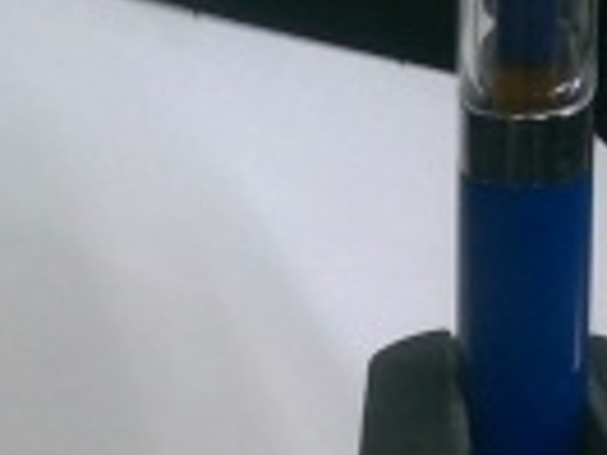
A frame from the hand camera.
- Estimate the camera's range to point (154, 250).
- In camera coordinates, point (154, 250) has a depth of 33.3 cm.
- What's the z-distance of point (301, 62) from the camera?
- Seen from the camera, point (301, 62) lies at a depth of 53.3 cm.
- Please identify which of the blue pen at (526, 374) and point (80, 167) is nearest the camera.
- The blue pen at (526, 374) and point (80, 167) differ in depth, and the closer of them is the blue pen at (526, 374).
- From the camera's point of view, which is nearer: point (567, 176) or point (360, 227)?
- Of point (567, 176) and point (360, 227), the lower depth value goes to point (567, 176).
